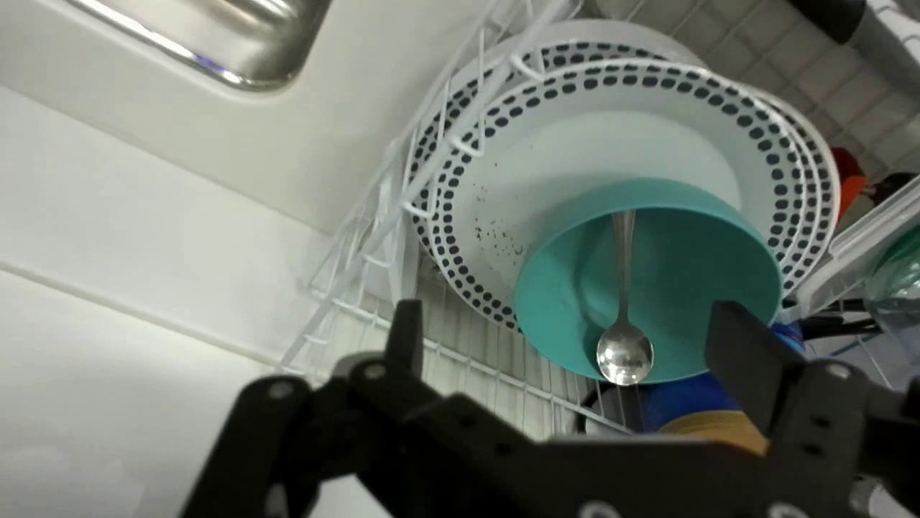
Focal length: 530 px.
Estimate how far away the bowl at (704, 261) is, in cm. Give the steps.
Physical size ≈ 17.0 cm
Edges: (545, 355), (735, 209)
Apparent size = sqrt((735 - 545)^2 + (355 - 209)^2) = 240 px
Distance from the camera = focal length * physical size / apparent size = 530 * 17.0 / 240 = 37.5 cm
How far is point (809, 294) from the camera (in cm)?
43.4
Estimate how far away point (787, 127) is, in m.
0.326
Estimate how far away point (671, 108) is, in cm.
32.9
